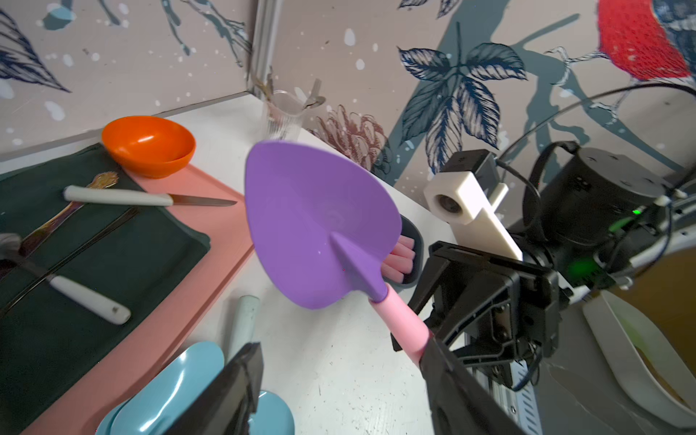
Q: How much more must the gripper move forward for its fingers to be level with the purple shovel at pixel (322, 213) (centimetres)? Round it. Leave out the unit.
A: 4
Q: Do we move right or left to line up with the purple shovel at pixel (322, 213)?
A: left
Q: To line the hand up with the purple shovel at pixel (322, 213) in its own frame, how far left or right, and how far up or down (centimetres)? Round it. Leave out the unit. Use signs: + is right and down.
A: [-1, -3]
